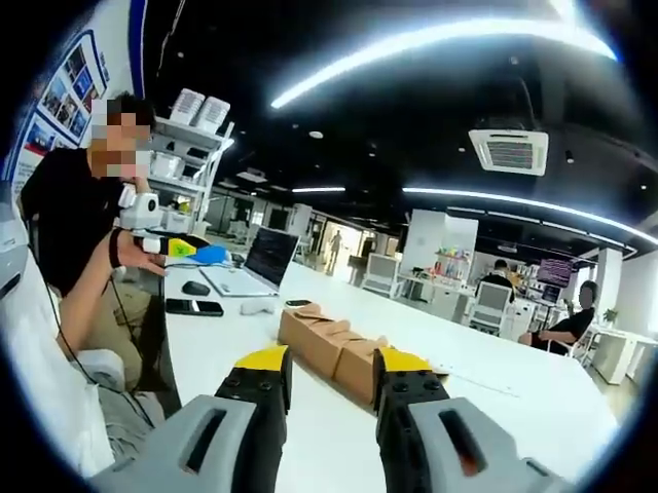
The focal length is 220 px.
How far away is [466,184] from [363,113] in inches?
90.63

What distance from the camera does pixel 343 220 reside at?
525.8 centimetres

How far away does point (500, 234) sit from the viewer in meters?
4.384

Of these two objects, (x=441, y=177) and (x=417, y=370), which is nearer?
(x=417, y=370)

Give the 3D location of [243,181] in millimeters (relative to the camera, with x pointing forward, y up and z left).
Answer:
(5210, 1766, 2378)

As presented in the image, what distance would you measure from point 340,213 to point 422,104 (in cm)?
354.4

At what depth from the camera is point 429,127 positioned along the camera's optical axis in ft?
7.395

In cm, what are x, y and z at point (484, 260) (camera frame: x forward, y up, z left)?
(453.6, -32.3, -387.2)

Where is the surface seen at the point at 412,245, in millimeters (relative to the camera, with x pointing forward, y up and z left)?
(5131, 43, -1985)

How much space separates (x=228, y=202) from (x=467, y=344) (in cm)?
600.8

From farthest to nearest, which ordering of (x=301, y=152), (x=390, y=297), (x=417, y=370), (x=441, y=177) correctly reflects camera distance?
(x=301, y=152)
(x=441, y=177)
(x=390, y=297)
(x=417, y=370)

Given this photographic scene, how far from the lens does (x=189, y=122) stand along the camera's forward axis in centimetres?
161.4

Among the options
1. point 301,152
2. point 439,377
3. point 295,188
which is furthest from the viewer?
point 295,188

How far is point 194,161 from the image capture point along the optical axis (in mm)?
2740

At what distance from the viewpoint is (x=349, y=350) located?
365 millimetres

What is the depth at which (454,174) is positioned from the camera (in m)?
3.126

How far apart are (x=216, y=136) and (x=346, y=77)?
1.504m

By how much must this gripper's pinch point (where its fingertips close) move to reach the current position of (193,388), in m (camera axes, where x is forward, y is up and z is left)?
(0.102, -0.164, 0.227)

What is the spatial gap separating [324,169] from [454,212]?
3.349 meters

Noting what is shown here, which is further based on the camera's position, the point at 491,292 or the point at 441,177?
the point at 441,177

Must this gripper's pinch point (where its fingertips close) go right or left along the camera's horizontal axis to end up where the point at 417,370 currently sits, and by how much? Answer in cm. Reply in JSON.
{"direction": "right", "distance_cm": 2.9}

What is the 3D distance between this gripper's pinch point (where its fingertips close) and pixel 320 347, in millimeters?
309

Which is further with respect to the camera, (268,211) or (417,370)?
(268,211)

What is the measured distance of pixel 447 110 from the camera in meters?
1.807

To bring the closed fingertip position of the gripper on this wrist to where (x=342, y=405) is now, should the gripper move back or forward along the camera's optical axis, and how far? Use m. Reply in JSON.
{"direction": "forward", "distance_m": 0.174}

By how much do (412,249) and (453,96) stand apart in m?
3.977

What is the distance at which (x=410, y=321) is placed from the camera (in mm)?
878
